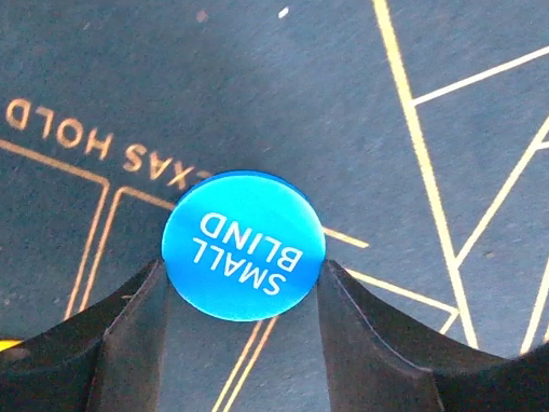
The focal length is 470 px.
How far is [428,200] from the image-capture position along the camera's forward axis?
14.8 centimetres

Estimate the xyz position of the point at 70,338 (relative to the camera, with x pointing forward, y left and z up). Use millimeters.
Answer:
(82, 37, -24)

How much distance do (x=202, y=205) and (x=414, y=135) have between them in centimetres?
6.6

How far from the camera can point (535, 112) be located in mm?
138

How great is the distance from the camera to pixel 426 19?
126 mm

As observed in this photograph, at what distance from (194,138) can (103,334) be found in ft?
0.226

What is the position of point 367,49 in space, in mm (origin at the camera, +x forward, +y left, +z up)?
(128, -25, 43)

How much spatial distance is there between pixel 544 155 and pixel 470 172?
0.022m

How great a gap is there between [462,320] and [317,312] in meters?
0.088

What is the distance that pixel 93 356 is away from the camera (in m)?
0.070

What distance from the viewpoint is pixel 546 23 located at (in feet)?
0.423

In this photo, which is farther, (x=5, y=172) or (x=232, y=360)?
(x=232, y=360)

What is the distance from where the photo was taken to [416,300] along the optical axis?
163mm

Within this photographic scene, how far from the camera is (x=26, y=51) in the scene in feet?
0.403

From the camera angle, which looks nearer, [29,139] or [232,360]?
[29,139]

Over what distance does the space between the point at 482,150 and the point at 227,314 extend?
9.3 cm

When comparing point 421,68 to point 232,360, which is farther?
point 232,360

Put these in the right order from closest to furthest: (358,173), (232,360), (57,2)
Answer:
(57,2)
(358,173)
(232,360)

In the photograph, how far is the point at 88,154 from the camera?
0.135 m

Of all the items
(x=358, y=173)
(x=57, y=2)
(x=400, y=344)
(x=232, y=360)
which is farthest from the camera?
(x=232, y=360)

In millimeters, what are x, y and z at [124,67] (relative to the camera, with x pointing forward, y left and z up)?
(126, 41, 38)

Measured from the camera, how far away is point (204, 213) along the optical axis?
0.137 metres

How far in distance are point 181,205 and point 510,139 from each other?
10.0 centimetres
